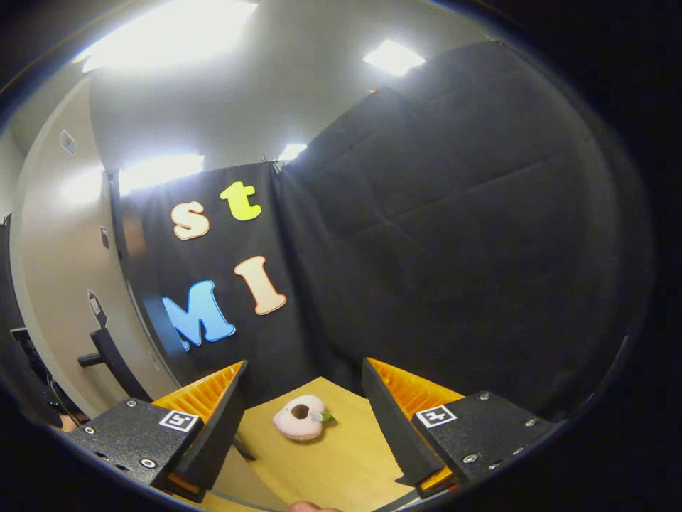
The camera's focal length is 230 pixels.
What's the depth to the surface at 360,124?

80.3 cm

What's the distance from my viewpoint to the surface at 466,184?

57.2 cm

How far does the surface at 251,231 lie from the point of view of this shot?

110.7 cm

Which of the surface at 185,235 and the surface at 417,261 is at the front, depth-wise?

The surface at 417,261

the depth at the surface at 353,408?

57.7 cm

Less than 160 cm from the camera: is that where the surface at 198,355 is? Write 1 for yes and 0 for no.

1

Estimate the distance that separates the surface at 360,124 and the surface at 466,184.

52.5 cm

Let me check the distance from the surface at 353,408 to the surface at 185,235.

111.1 cm

